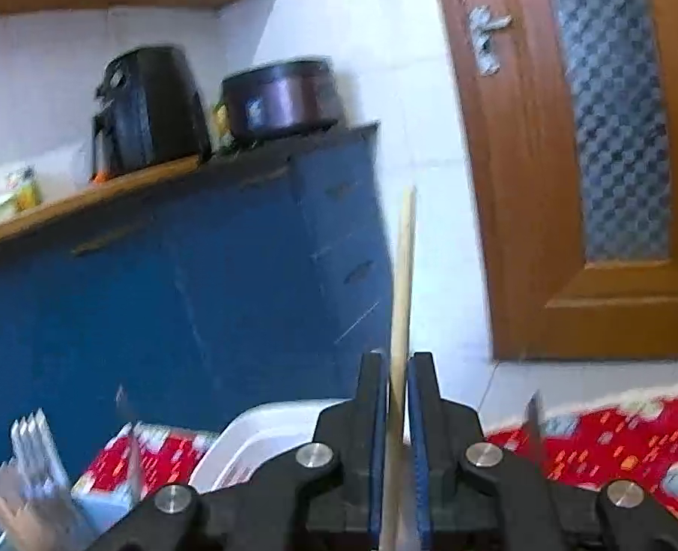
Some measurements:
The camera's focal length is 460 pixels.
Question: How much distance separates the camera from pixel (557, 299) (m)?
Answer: 1.207m

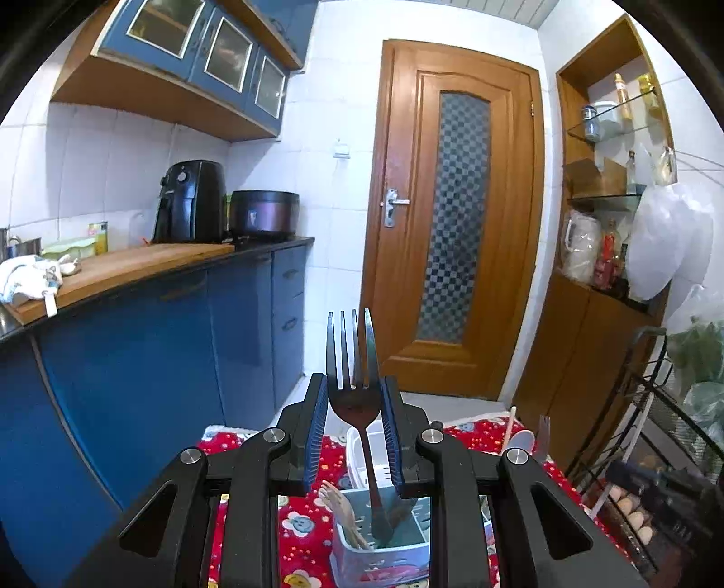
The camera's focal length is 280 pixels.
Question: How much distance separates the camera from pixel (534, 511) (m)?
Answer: 0.043m

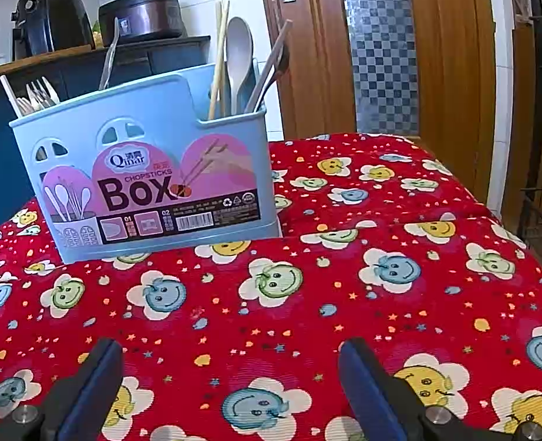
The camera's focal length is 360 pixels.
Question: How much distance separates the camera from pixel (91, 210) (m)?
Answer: 0.244m

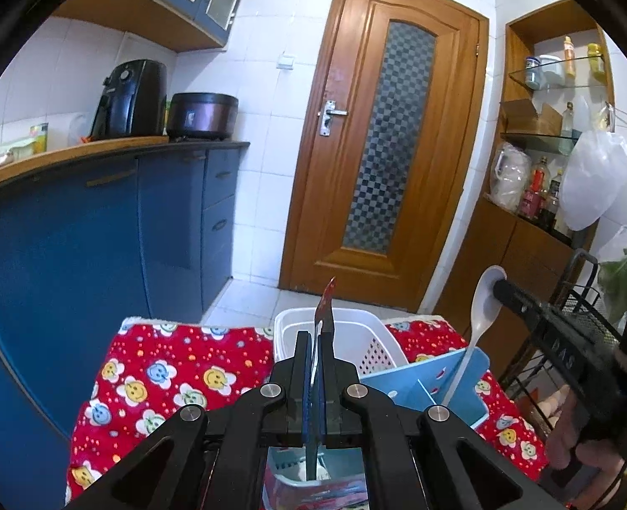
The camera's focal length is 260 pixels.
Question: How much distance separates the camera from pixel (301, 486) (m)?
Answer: 0.082m

